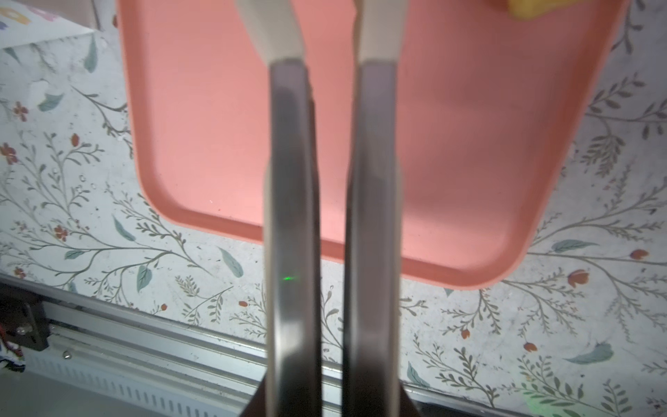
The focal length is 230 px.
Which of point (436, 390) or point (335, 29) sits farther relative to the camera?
point (436, 390)

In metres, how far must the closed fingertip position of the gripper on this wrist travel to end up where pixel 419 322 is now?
0.11

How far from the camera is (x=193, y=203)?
0.18 meters

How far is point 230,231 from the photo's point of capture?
0.17 metres

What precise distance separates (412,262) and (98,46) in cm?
26.9

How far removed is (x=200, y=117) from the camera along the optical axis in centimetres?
16.5

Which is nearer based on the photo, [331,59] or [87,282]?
[331,59]

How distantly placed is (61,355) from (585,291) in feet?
1.67

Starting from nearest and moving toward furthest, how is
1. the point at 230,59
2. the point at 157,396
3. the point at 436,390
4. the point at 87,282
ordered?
the point at 230,59 → the point at 436,390 → the point at 87,282 → the point at 157,396

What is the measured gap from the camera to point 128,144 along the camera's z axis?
0.19 metres

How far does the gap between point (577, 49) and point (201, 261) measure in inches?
11.03

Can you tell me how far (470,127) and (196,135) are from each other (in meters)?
0.18

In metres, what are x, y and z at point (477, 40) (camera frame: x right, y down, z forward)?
(0.078, -0.081, 0.124)

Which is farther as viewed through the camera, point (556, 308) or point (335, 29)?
point (556, 308)

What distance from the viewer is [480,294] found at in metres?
0.16

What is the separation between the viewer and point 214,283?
0.21 m

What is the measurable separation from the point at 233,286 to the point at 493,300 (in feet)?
0.67

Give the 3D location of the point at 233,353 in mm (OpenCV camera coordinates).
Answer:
(-95, 137, 226)

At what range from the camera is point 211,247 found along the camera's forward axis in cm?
19.7

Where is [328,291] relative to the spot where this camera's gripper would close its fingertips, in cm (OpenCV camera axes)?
(-0.1, 1.6, 9.2)

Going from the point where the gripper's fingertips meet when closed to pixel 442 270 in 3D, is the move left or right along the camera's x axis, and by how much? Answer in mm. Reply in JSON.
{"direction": "right", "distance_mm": 77}

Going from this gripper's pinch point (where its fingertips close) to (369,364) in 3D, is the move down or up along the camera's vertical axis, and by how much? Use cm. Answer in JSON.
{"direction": "up", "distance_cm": 1.9}

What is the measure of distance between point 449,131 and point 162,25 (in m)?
0.20

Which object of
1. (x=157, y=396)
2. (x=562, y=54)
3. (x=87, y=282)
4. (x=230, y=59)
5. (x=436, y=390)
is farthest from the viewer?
(x=157, y=396)

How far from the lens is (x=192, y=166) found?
177 mm

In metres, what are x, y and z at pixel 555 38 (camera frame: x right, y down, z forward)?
(0.114, -0.078, 0.118)

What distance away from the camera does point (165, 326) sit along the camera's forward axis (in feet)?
0.76
